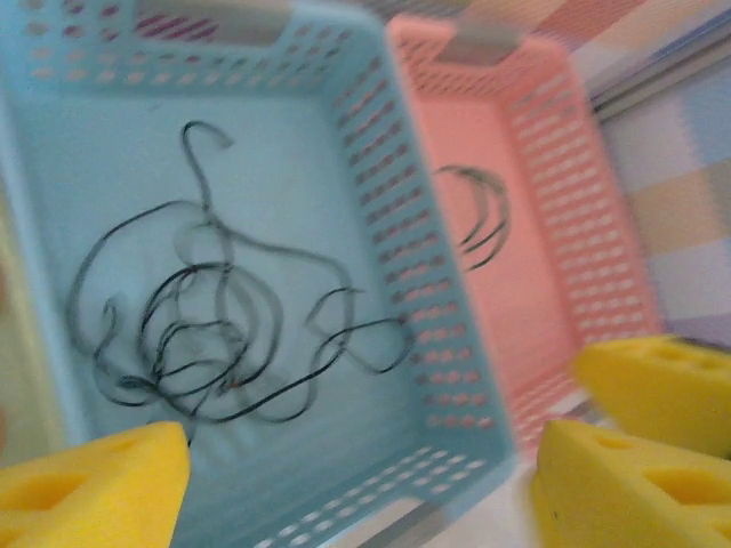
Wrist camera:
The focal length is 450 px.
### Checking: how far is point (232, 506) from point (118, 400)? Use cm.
8.7

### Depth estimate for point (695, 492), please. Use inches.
2.8

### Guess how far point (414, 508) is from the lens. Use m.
0.244

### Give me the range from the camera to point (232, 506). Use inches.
9.9

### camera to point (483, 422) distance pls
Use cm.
27.6

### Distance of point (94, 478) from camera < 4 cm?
no

